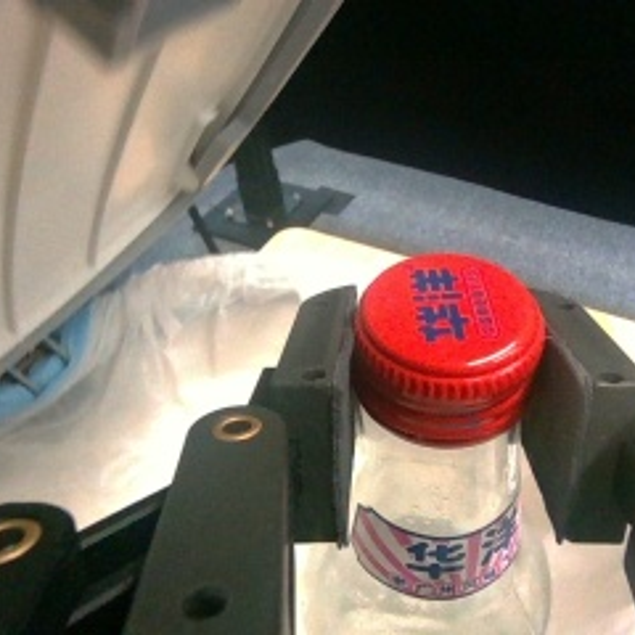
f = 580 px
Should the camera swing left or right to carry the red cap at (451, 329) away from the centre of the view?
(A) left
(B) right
A
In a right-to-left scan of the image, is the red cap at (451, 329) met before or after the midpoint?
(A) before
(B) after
A
